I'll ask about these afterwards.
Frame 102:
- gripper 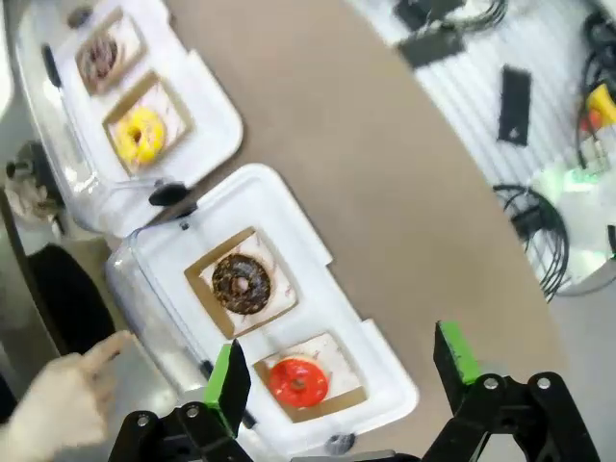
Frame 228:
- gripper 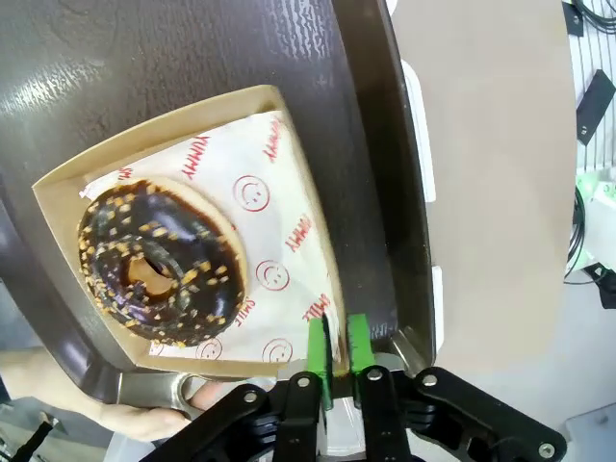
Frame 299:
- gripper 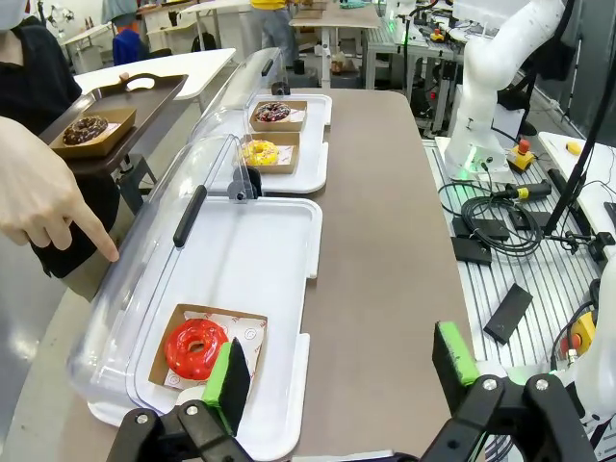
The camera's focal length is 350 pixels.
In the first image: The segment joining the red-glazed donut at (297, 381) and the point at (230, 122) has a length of 15.0 inches.
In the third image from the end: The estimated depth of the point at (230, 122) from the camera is 18.1 inches.
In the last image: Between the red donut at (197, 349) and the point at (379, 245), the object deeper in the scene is the point at (379, 245).
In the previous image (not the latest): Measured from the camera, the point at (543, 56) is 14.1 inches away.
